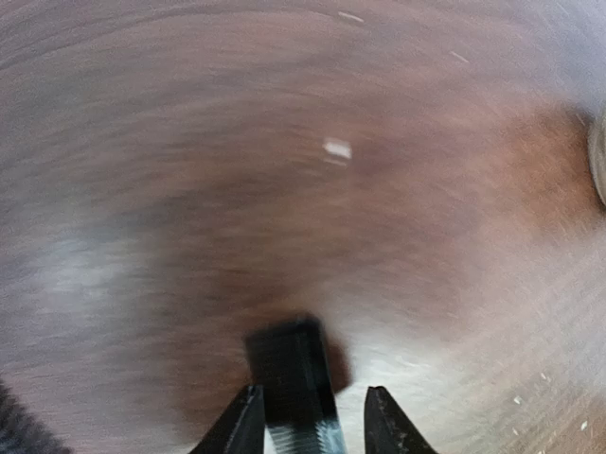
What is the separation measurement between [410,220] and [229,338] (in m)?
0.071

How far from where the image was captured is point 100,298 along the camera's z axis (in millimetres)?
82

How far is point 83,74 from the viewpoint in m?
0.077

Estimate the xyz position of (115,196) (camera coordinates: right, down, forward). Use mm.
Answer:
(-59, -12, 83)

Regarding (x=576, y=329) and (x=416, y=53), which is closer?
(x=416, y=53)

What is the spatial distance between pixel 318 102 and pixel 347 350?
8.2cm

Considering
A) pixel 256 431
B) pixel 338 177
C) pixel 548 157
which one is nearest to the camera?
pixel 256 431

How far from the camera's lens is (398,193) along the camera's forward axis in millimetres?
104

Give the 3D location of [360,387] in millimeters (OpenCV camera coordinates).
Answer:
(17, 54, 104)

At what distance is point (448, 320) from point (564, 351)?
10.3 centimetres

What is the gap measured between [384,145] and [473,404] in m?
0.119

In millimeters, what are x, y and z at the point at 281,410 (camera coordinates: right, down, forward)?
(-10, 59, 96)

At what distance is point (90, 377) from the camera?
3.20 inches

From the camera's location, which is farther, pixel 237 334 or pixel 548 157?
pixel 548 157

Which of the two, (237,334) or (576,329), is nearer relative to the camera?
(237,334)

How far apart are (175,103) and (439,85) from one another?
0.313ft

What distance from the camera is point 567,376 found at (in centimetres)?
13.9

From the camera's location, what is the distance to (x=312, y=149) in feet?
0.316

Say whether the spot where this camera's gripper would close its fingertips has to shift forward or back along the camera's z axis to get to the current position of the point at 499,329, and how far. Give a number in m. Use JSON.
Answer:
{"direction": "forward", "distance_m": 0.026}

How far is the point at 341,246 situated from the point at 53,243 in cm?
9.3

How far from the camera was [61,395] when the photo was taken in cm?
7.8

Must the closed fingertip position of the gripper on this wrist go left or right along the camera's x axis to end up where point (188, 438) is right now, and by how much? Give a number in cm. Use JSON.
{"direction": "left", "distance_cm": 4.4}

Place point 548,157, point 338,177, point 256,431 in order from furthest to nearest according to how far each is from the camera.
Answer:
point 548,157 > point 338,177 > point 256,431

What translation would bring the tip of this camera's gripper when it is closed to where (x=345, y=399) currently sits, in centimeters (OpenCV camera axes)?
(1.1, 0.5, 0.9)

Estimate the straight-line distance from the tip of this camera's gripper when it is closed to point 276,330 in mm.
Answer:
27

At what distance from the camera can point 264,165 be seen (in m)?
0.093

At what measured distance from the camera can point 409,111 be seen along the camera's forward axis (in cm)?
10.4
